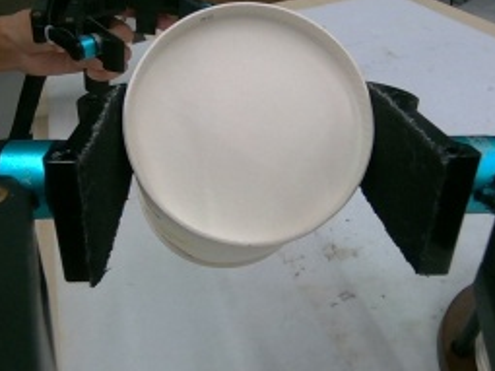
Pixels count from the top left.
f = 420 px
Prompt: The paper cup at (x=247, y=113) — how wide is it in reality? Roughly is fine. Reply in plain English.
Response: About 55 millimetres.

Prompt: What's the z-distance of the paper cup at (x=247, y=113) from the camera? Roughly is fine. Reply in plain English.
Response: Approximately 96 millimetres.

